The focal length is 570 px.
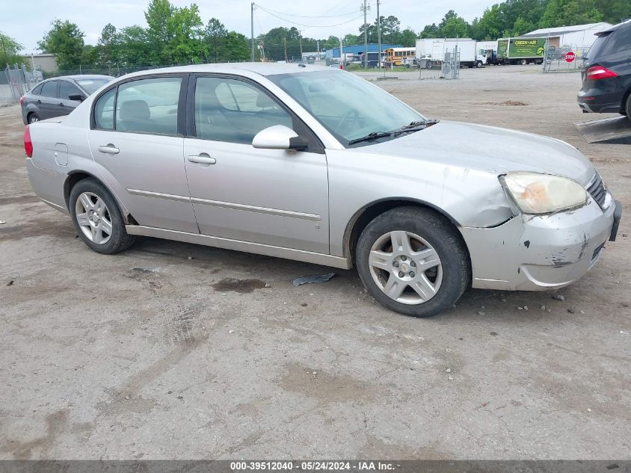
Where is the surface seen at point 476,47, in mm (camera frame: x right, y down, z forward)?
(16815, -19740, 59552)

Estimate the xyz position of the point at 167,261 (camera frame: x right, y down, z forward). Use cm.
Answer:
(-135, 23, 521)

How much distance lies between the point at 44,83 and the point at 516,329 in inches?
571

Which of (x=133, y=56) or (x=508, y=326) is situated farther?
(x=133, y=56)

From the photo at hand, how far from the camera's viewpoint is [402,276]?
379 cm

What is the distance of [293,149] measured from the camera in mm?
3949

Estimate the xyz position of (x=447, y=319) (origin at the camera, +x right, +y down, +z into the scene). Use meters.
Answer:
(0.88, 0.55, 3.79)

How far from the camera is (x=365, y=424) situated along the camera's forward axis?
2.76 meters

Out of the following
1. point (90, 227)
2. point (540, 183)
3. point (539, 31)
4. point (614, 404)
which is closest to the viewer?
point (614, 404)

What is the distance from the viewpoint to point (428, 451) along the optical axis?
256 centimetres

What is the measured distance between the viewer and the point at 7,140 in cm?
1493

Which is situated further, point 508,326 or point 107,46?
point 107,46

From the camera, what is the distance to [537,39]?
5952 cm

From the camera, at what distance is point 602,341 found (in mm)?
3415

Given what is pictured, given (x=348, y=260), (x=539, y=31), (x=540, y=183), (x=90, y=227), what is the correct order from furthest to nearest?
1. (x=539, y=31)
2. (x=90, y=227)
3. (x=348, y=260)
4. (x=540, y=183)

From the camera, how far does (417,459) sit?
2.51m

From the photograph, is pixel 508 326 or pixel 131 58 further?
pixel 131 58

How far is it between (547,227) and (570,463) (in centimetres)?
139

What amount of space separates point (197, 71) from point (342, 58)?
241 ft

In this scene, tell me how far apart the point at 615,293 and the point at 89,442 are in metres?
3.52

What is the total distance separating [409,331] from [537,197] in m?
1.14

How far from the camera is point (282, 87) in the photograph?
4.20 meters

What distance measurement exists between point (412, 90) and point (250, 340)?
24.9 meters
